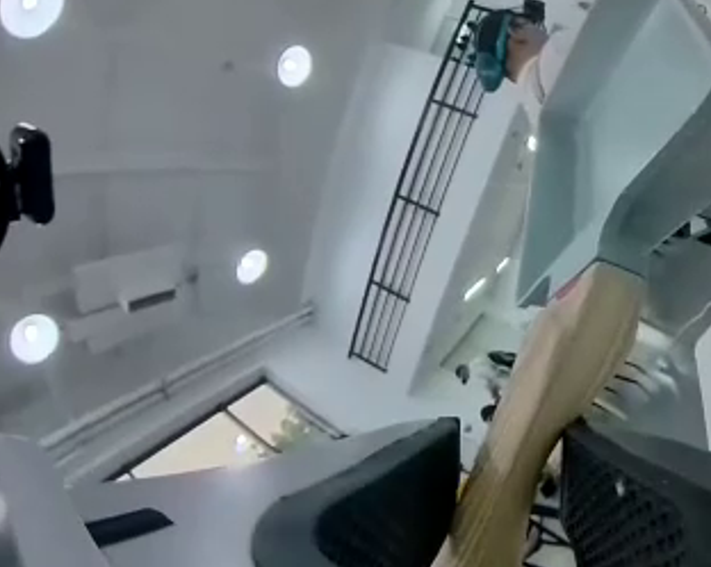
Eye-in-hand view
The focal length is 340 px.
**Question:** Which is farther away in this picture, the handle at <541, 417> or the surface at <356, 99>? Use a full sentence.
**Answer:** Comparing the surface at <356, 99> and the handle at <541, 417>, the more distant object is the surface at <356, 99>.

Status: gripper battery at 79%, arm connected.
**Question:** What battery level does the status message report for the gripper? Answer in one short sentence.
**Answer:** The gripper battery is at 79%.

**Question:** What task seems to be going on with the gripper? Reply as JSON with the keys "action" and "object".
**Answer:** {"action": "holding up", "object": "grey scoop-like tool with a wooden handle"}

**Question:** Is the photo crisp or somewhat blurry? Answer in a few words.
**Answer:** Somewhat blurry

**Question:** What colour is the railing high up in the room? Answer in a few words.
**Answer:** Black

